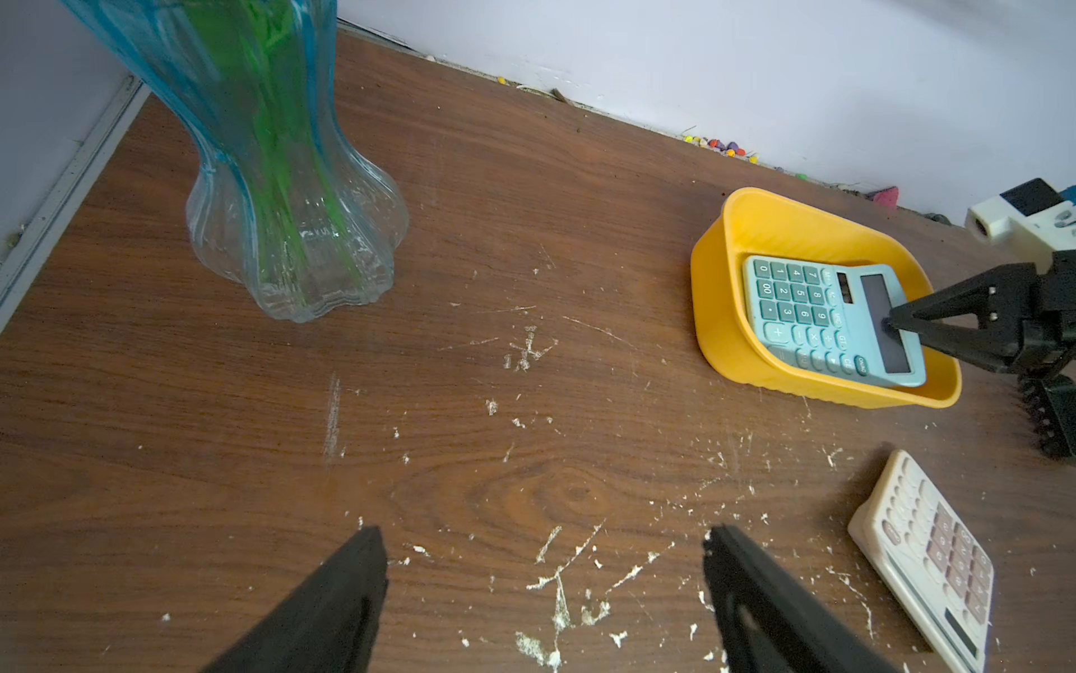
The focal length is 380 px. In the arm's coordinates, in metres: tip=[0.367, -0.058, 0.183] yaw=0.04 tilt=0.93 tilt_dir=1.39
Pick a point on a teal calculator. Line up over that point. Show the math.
Teal calculator: pixel (816, 307)
Where the gripper would land: (465, 529)
Gap right in the image: about 0.291 m
Gap up in the image: about 0.167 m
Image right, in the arm's axes = (cos(yaw), sin(yaw)) = (cos(0.04), sin(0.04)) = (0.999, 0.040)
Image up, in the arm's axes = (-sin(yaw), cos(yaw)) = (-0.040, 0.999)
Move = gap right * image right + gap up * image up = 0.291 * (0.999, 0.040) + 0.167 * (-0.040, 0.999) = (0.284, 0.178) m
Target = tip + move = (0.367, -0.058) + (0.284, 0.178) = (0.651, 0.120) m
Length of the move = sqrt(0.284^2 + 0.178^2) = 0.335 m
Lined up before moving (within 0.02 m)? 0.335 >= 0.02, so no
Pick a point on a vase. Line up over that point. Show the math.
Vase: pixel (297, 213)
Where the gripper would land: (465, 529)
Gap right in the image: about -0.107 m
Gap up in the image: about 0.136 m
Image right, in the arm's axes = (cos(yaw), sin(yaw)) = (cos(0.04), sin(0.04)) = (0.999, 0.040)
Image up, in the arm's axes = (-sin(yaw), cos(yaw)) = (-0.040, 0.999)
Move = gap right * image right + gap up * image up = -0.107 * (0.999, 0.040) + 0.136 * (-0.040, 0.999) = (-0.112, 0.132) m
Target = tip + move = (0.367, -0.058) + (-0.112, 0.132) = (0.255, 0.074) m
Length of the move = sqrt((-0.112)^2 + 0.132^2) = 0.173 m
Lined up before moving (within 0.02 m)? 0.173 >= 0.02, so no
